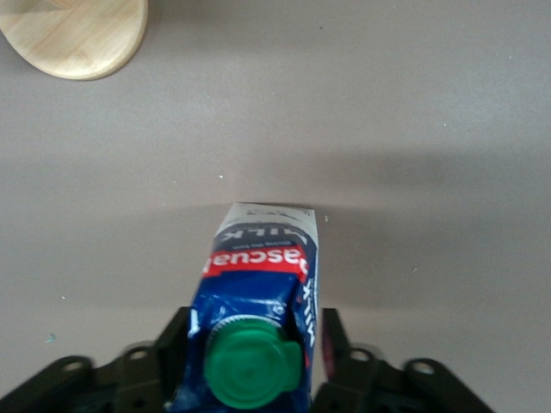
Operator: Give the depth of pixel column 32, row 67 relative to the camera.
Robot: about 0.286 m
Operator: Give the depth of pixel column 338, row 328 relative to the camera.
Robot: about 0.137 m
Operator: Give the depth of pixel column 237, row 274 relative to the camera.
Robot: about 0.137 m
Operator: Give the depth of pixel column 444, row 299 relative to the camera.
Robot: about 0.324 m
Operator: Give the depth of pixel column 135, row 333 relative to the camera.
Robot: about 0.342 m
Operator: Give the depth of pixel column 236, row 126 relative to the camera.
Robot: about 0.293 m
